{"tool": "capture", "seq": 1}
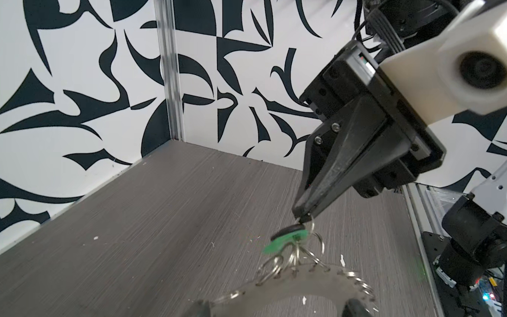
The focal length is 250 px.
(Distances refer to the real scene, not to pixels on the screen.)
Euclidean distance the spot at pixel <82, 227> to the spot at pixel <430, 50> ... 58.9 cm
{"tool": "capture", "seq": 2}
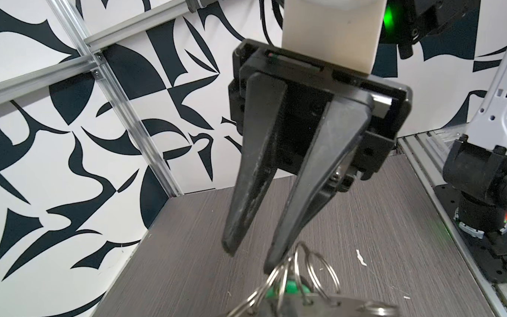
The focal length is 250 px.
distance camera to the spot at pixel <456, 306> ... 30.4 cm
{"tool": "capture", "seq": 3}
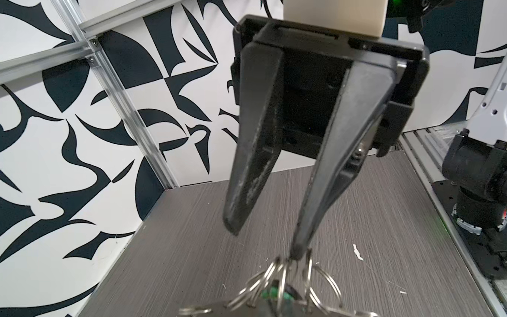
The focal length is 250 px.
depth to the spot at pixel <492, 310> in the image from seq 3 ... 28.5 cm
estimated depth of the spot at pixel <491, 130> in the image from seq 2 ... 30.2 cm
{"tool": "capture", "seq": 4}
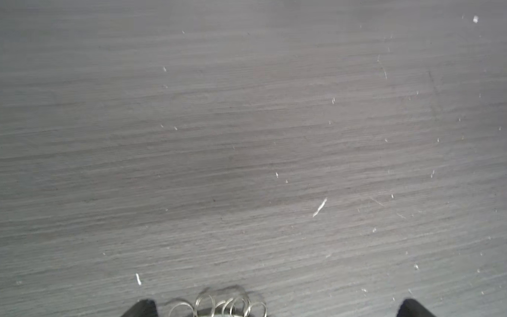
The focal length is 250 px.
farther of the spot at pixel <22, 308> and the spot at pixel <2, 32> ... The spot at pixel <2, 32>
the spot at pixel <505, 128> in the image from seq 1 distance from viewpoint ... 56.6 cm
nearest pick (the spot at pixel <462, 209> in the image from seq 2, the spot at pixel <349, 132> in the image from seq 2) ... The spot at pixel <349, 132> in the image from seq 2
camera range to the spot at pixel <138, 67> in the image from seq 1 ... 69.7 cm
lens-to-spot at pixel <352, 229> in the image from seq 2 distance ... 47.0 cm
